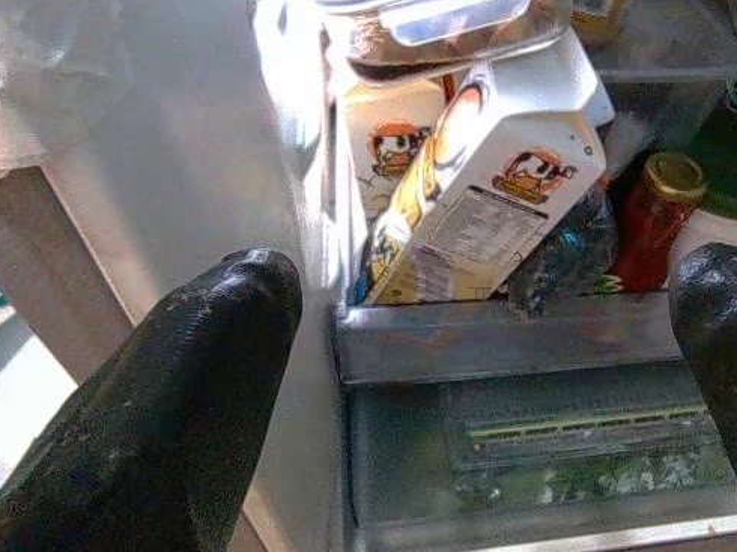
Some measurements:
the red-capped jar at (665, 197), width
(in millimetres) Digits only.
37
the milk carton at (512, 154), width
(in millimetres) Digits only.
86
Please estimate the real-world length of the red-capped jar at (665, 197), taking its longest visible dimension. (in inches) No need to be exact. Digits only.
4
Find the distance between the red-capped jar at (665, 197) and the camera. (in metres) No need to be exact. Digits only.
0.36
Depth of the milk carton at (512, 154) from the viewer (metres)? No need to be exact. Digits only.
0.31
